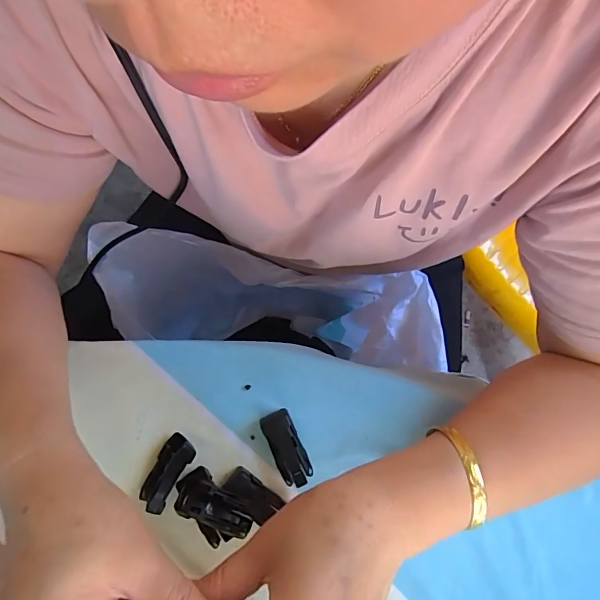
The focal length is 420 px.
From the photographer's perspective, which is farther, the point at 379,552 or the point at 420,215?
the point at 420,215

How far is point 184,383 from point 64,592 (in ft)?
0.48

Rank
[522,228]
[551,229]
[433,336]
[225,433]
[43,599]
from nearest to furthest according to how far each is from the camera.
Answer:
[43,599] → [551,229] → [522,228] → [225,433] → [433,336]

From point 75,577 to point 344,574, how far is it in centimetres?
10.8

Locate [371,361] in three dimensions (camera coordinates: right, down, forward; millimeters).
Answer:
(80, 69, 472)

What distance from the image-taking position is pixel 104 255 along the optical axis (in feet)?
1.39

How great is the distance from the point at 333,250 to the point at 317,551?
0.19 m

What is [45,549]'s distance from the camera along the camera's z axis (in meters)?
0.17

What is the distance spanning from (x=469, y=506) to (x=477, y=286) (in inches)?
24.52

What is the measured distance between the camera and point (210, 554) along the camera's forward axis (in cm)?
26.3

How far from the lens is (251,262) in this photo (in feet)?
1.47

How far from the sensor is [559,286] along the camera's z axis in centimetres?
24.3

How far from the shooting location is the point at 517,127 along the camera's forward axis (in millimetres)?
191

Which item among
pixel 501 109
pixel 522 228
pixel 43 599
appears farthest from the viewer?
pixel 522 228

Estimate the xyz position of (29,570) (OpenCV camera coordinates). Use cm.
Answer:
(-10.6, 10.6, 16.6)

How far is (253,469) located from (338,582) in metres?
0.12

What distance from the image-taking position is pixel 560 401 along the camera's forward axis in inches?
9.64

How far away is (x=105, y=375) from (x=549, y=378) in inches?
11.48

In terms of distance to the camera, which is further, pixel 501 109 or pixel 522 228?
pixel 522 228

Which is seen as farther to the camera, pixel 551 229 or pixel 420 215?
pixel 420 215

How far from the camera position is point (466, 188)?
0.739 feet

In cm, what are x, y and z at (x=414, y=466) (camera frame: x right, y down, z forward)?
(6.1, 8.9, 22.7)

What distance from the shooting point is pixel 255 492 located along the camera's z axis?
0.878 ft
